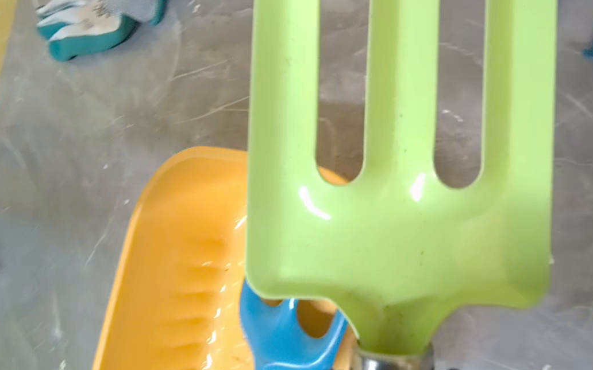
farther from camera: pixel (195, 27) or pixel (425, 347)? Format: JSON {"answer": "pixel (195, 27)"}
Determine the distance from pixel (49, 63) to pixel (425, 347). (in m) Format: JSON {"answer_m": 0.541}
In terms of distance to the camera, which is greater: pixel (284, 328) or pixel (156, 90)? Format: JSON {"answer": "pixel (156, 90)"}
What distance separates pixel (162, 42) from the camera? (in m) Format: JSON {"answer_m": 0.375}
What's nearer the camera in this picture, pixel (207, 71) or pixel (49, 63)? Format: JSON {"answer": "pixel (207, 71)"}
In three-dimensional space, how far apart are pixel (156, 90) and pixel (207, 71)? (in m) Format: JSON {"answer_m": 0.064}
